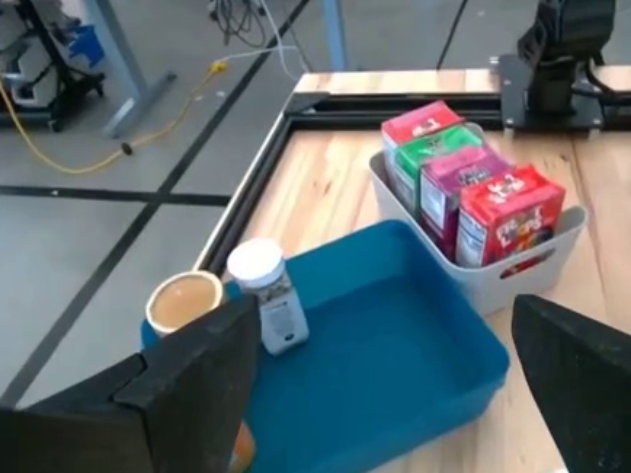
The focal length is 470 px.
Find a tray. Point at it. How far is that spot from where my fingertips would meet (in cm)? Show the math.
Where the fingertips would meet: pixel (390, 319), depth ≈ 11.0 cm
Tray: pixel (393, 376), depth ≈ 40.9 cm
Ahead = object depth − fingertip depth = 40.9 − 11.0 = 29.9 cm
Right of the fingertips ≈ 3.0 cm
Down from the fingertips ≈ 10.1 cm
Total distance = √(ahead² + right² + down²) = √(29.9² + 3.0² + 10.1²) = 31.7 cm
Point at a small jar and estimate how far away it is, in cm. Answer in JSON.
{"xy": [253, 261], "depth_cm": 37.7}
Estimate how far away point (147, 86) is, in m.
2.815
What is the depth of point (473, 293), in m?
0.401
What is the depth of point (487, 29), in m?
2.867
